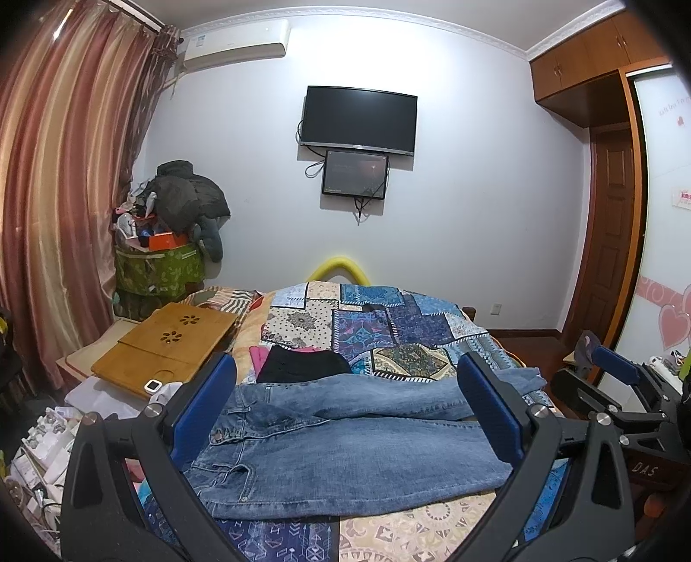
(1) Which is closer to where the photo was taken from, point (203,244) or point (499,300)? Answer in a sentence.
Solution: It looks like point (203,244) is nearer.
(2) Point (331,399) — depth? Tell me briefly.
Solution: Estimated at 1.4 ft.
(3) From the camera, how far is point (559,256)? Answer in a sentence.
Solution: The camera is 5.9 ft from point (559,256).
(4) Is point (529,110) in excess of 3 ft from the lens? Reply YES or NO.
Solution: YES.
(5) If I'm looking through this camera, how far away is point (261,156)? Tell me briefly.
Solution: Approximately 5.3 ft.
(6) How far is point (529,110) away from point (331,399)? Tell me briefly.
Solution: About 8.0 ft.
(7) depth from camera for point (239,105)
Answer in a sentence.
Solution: The depth is 4.9 ft.
